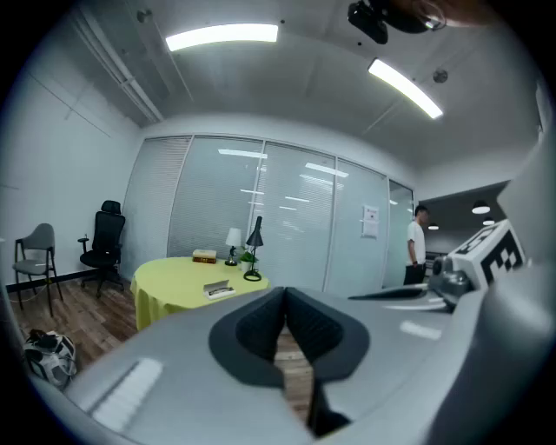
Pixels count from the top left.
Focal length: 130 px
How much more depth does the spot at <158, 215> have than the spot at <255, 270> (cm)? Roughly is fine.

32 centimeters

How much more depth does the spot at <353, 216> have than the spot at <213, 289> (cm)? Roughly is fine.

116 centimeters

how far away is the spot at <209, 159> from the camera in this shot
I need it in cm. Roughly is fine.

160 centimeters

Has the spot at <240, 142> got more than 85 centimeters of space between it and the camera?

Yes

